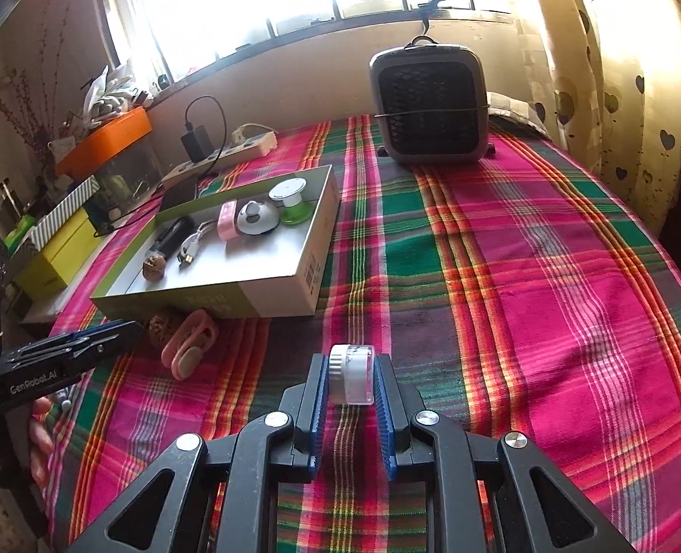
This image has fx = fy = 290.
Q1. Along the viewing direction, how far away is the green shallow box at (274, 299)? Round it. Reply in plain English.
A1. The camera is 7 inches from the green shallow box at (274, 299).

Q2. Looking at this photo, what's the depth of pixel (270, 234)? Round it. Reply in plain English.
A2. Pixel (270, 234) sits about 10 inches away.

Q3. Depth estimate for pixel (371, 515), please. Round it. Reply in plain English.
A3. Somewhere near 4 inches.

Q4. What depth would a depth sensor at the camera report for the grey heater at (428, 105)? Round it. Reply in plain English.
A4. 10 inches from the camera.

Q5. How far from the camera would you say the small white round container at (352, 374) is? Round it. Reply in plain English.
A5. That's 4 inches.

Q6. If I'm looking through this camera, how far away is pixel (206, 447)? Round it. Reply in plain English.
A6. 3 inches.

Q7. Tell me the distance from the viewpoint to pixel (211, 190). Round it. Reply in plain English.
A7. It's roughly 16 inches from the lens.

